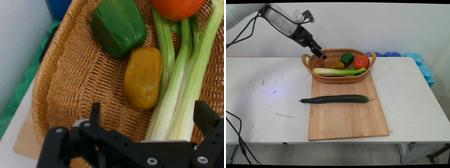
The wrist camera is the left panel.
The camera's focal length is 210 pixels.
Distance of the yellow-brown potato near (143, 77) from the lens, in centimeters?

28.2 centimeters

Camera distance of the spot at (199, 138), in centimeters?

30.4 centimeters

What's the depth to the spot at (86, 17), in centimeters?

33.2 centimeters

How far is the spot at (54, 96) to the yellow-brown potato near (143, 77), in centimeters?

12.2 centimeters

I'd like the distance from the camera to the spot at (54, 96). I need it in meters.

0.288 meters

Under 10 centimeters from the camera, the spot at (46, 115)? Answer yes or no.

no

